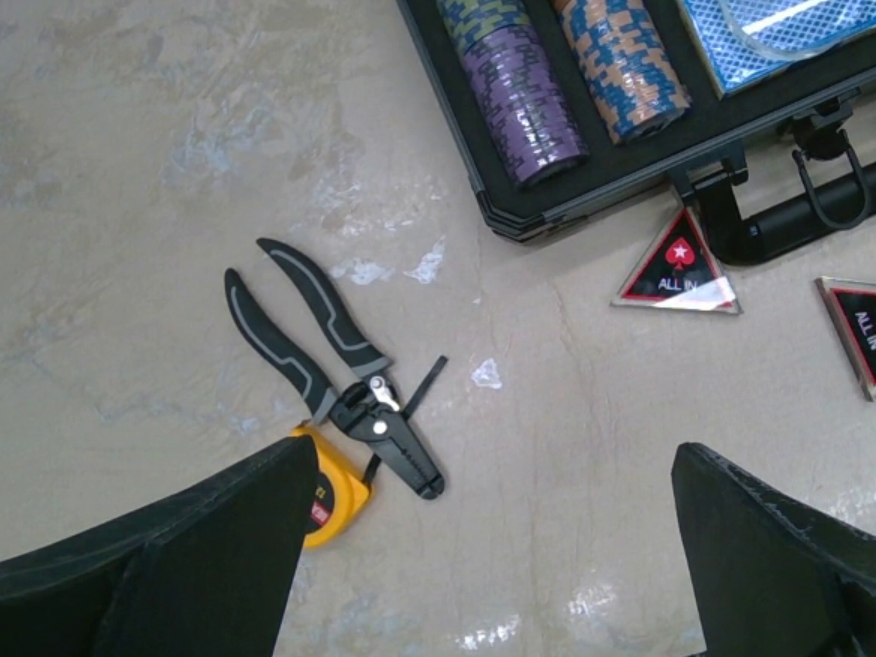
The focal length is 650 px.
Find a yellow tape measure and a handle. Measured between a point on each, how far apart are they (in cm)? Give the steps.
Yellow tape measure: at (342, 492), depth ≈ 35.1 cm
Handle: at (308, 275), depth ≈ 36.3 cm
Gap in the image plane ≈ 12.1 cm
Depth gap = 36.3 - 35.1 = 1.2 cm
Straight-line distance = √(gap in the image plane² + depth gap²) = √(12.1² + 1.2²) = 12.2 cm
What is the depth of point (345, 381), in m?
0.369
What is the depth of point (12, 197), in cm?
39.6
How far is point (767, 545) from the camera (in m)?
0.092
